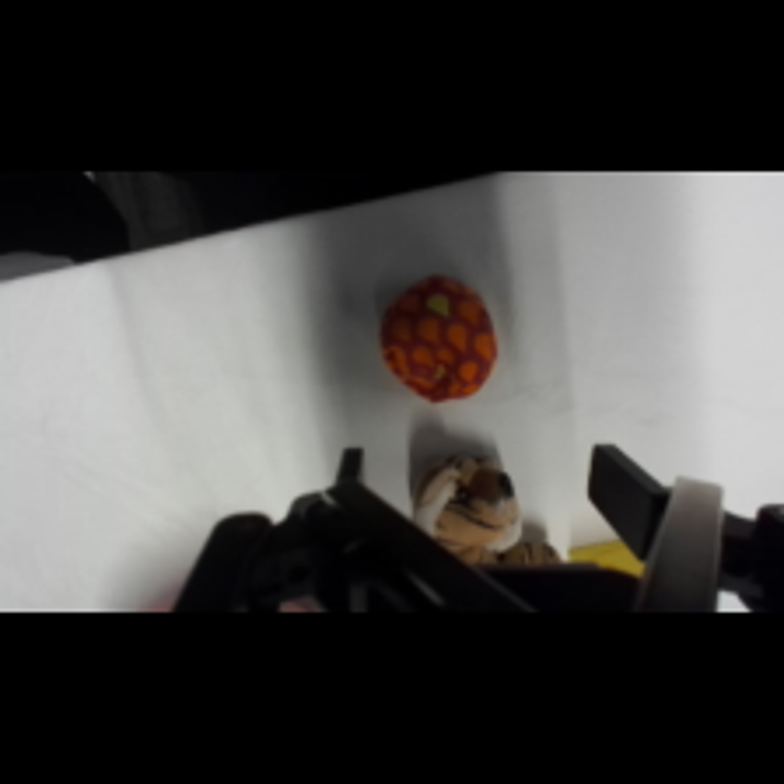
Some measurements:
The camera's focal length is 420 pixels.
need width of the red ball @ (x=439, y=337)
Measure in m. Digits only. 0.060
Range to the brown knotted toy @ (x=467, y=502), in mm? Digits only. 230
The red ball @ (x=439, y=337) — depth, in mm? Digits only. 218
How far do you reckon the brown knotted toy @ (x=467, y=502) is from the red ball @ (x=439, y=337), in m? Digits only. 0.090
